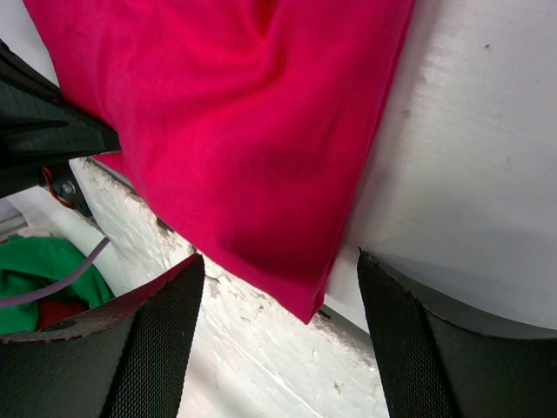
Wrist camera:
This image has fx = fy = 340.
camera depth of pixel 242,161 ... 0.145 m
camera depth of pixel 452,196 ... 0.112 m
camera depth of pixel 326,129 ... 0.120 m
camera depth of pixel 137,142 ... 0.175 m
